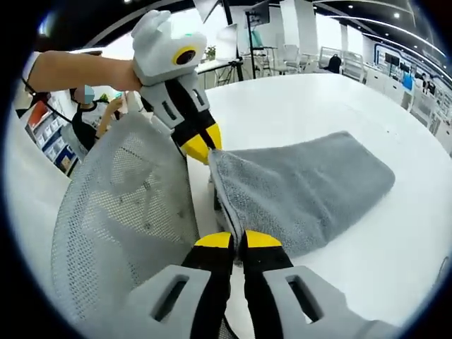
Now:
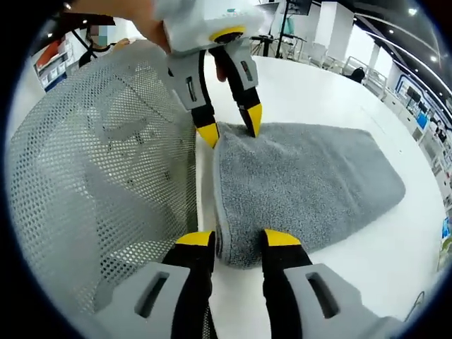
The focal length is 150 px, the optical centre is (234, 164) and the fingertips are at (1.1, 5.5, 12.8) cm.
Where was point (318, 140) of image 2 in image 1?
[291, 161]
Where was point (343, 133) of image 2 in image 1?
[317, 145]
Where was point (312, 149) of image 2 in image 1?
[286, 171]
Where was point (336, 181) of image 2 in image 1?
[311, 198]
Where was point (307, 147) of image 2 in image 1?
[282, 170]
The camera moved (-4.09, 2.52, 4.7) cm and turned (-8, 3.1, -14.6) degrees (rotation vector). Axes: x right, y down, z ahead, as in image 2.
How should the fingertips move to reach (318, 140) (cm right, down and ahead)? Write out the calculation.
Match in image 1: (291, 161)
Lens distortion: too large to triangulate
Estimated depth ~ 19.1 cm
Right of the camera ~ 12.3 cm
Down from the camera ~ -3.6 cm
Offset = (right, down, depth) - fingertips = (12.3, -3.6, 19.1) - (1.1, 5.5, 12.8) = (11.2, -9.1, 6.3) cm
Between the fingers? no
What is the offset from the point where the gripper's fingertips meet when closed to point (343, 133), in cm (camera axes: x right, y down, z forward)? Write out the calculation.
Match in image 1: (317, 145)
Lens distortion: too large to triangulate
Estimated depth ~ 21.0 cm
Right of the camera ~ 19.4 cm
Down from the camera ~ -5.5 cm
Offset = (right, down, depth) - fingertips = (19.4, -5.5, 21.0) - (1.1, 5.5, 12.8) = (18.3, -11.0, 8.2) cm
Between the fingers? no
